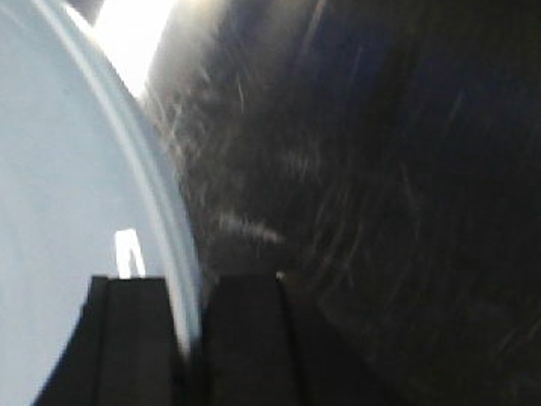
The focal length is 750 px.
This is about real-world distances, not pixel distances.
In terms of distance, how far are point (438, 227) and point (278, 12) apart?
16.2cm

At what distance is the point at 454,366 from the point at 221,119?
6.64 inches

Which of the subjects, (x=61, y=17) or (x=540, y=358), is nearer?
(x=61, y=17)

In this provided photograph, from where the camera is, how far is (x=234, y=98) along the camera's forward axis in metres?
0.418

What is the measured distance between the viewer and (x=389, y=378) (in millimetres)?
346

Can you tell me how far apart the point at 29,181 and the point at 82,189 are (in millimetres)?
12

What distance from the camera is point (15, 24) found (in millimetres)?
126

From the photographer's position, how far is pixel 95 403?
84 mm

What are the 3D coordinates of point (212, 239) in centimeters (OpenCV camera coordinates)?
(-2.9, 1.8, 37.6)

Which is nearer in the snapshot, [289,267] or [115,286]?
[115,286]

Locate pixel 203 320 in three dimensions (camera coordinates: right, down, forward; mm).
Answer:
(-9, 16, 101)

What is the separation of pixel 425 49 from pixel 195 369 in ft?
1.219

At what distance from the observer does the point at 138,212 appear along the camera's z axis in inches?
5.01

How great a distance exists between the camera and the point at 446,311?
360 mm

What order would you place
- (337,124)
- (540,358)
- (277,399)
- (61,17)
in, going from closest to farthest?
(277,399) → (61,17) → (540,358) → (337,124)

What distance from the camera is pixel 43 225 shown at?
0.136 meters

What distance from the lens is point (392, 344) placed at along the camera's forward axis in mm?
353

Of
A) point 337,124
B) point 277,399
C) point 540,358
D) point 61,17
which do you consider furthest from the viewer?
point 337,124

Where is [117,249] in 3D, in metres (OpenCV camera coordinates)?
(-0.027, 0.008, 0.131)

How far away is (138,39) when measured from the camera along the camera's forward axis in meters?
0.438

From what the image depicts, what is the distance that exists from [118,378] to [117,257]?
1.74 inches

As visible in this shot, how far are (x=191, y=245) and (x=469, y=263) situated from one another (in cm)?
28.3

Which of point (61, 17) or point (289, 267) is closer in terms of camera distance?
point (61, 17)
